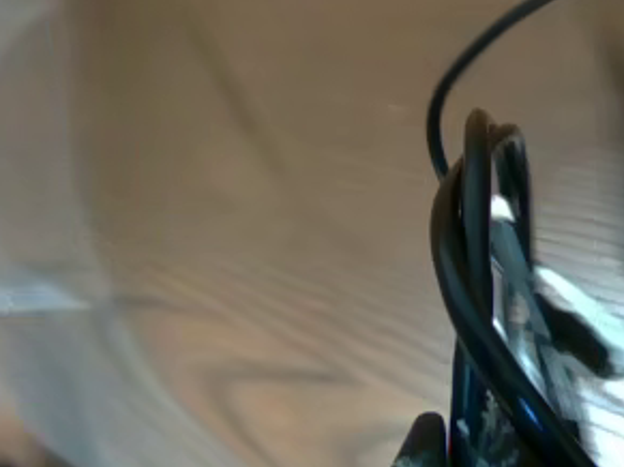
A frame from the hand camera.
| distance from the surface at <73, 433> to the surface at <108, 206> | 17 cm |
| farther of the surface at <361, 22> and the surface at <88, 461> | the surface at <88, 461> |
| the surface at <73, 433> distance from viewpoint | 52 cm |
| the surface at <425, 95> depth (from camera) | 28 cm |
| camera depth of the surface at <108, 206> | 45 cm |
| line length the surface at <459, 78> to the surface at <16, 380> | 44 cm |
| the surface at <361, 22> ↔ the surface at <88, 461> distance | 36 cm |
